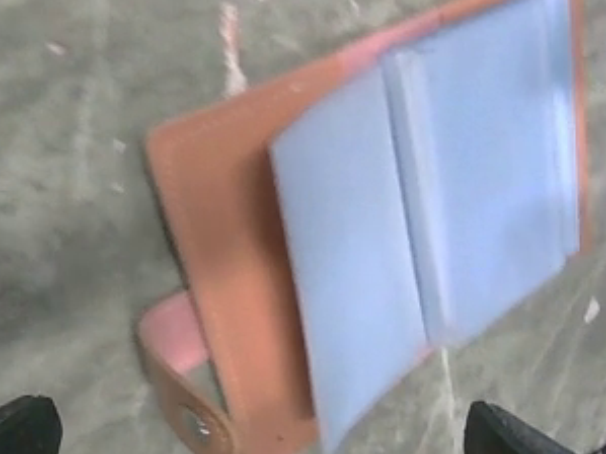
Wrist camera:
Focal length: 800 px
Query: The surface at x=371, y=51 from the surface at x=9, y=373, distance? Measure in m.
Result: 0.126 meters
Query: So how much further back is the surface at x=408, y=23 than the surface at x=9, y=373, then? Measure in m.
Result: 0.052 meters
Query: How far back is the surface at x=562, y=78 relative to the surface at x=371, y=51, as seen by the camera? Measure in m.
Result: 0.041 meters
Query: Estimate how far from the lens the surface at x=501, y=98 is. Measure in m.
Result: 0.246 meters
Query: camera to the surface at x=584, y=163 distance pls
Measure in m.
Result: 0.292 meters
